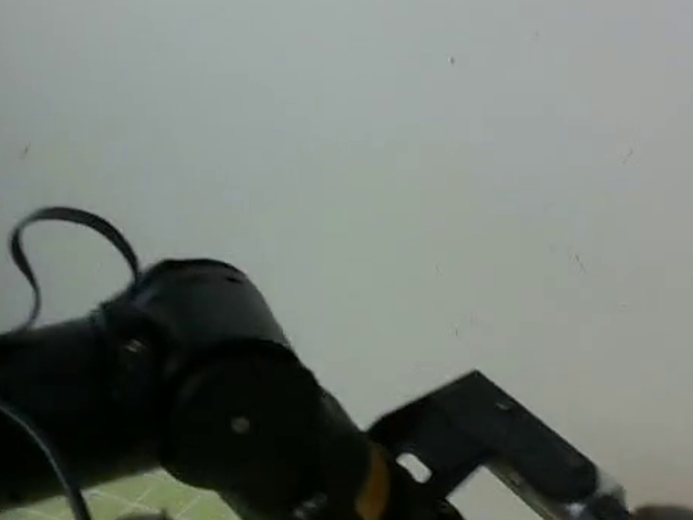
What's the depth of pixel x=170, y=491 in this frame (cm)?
112.3 cm

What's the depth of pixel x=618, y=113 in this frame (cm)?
73.4 cm

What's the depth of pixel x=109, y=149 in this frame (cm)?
100.3 cm

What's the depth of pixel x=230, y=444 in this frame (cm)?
47.7 cm

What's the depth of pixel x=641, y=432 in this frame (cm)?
85.3 cm

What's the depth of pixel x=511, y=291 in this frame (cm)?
85.1 cm

